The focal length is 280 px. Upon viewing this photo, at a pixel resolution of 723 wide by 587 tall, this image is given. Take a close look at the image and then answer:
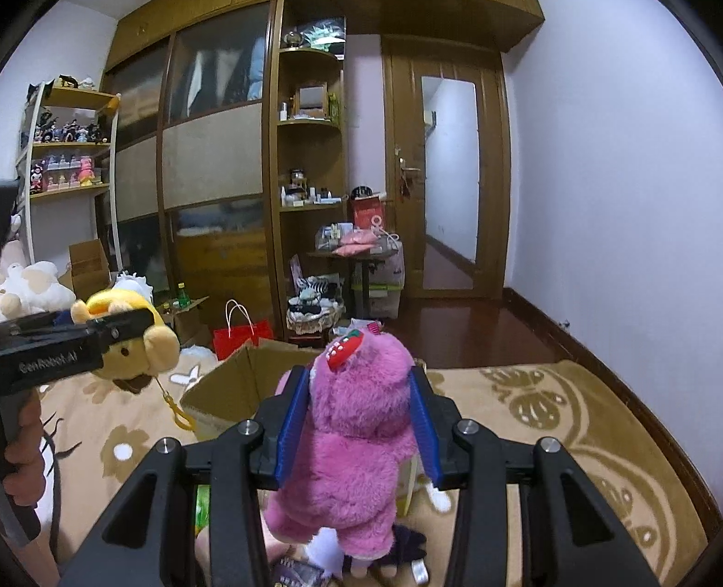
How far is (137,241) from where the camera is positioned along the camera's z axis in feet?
4.699

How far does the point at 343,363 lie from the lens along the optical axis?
108 mm

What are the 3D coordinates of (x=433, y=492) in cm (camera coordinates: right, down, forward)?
(7.9, 21.5, 24.7)

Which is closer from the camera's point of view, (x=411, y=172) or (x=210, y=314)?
(x=210, y=314)

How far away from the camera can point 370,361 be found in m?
0.108

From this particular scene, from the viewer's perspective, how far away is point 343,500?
0.284 feet

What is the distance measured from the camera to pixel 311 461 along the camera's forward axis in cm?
9.5

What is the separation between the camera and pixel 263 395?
1.270 ft

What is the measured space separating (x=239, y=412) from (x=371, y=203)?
153.0cm

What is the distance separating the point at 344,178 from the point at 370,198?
9.82 inches

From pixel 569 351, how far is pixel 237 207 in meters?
1.954

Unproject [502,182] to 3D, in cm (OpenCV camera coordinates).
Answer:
(101.2, -80.4, 175.9)

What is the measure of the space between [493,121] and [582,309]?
141.3cm

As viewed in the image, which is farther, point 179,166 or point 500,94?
point 500,94

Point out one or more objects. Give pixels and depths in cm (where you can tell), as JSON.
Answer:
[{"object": "patterned carpet", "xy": [566, 423], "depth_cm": 30.4}, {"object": "pink bear plush", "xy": [359, 428], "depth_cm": 10.3}, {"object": "keychain clip", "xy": [179, 414]}, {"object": "open cardboard box", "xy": [230, 386], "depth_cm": 33.0}]

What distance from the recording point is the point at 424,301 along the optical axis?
2.083 m

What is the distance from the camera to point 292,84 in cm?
123.5

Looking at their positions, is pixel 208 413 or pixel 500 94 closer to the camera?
pixel 208 413
